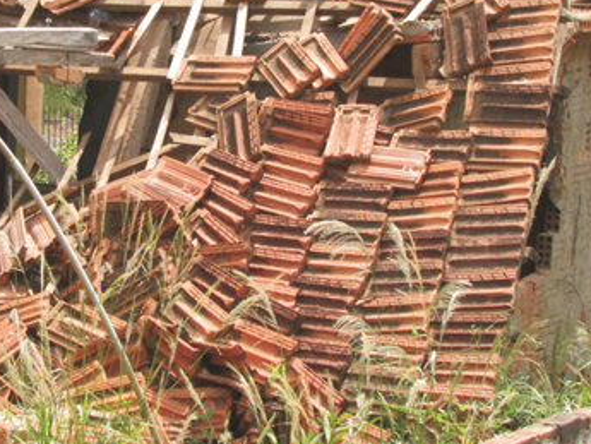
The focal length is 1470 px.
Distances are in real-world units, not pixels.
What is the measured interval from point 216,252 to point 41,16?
11.1 ft

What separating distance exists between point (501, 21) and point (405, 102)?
3.20 ft

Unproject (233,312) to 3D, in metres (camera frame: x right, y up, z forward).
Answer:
(-0.37, -0.55, 8.95)

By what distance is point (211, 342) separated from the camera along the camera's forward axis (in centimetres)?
915

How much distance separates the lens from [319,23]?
456 inches

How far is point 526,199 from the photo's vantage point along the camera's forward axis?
10.4 meters

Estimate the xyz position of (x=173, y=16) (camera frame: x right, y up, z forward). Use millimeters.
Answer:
(-993, 1685, 11973)

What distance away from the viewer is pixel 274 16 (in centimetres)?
1177

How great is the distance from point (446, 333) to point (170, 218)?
1.96 metres

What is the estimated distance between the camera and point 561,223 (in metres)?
11.8

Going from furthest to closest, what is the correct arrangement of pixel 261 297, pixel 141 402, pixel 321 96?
pixel 321 96 > pixel 261 297 > pixel 141 402

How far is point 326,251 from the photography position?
995 centimetres

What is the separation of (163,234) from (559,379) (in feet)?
11.0

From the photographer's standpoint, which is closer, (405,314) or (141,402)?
(141,402)

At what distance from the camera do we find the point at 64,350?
928cm

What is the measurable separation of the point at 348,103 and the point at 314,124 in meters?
0.46

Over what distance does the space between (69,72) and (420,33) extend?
3.61 metres

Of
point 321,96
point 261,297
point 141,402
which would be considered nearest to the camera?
point 141,402

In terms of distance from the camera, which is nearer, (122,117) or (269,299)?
(269,299)

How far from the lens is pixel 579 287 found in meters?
12.3

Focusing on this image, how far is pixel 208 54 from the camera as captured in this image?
38.0ft

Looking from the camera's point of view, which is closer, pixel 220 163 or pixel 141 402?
pixel 141 402

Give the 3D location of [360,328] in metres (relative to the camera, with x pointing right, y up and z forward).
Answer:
(0.41, -0.67, 9.45)
